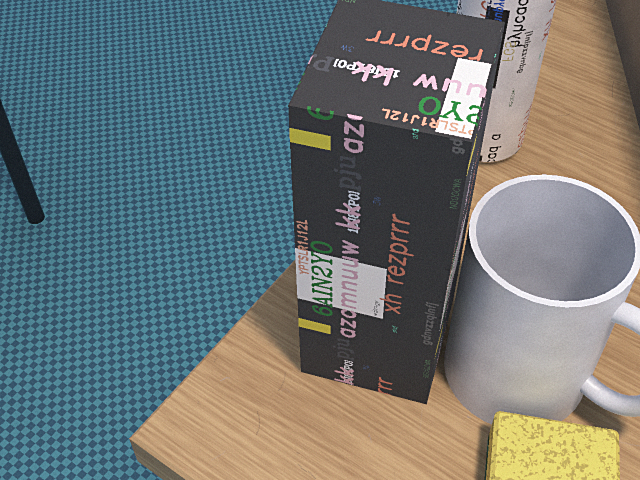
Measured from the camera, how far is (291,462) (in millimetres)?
437

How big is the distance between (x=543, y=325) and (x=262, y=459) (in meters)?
0.156

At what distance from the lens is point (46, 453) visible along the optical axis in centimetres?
120.6

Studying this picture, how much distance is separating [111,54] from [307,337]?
141.6 cm

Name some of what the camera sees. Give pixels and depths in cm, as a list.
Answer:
- box [386, 187]: 34.1 cm

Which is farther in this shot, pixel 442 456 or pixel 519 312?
pixel 442 456

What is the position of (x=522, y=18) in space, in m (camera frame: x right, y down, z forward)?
(0.108, -0.118, 0.474)

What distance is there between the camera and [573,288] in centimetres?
45.2

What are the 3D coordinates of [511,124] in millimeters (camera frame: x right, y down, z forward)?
(115, -70, 536)

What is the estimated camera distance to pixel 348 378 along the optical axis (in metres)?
0.459

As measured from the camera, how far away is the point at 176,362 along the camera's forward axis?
4.248 ft

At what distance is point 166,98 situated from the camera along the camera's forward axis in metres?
1.654

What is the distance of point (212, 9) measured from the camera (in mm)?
1823

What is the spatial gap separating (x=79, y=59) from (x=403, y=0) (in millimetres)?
664

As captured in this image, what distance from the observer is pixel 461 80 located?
33.0 cm

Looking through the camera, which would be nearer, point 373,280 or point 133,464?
point 373,280

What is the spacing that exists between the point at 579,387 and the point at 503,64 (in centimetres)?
18.4

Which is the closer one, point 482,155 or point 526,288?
point 526,288
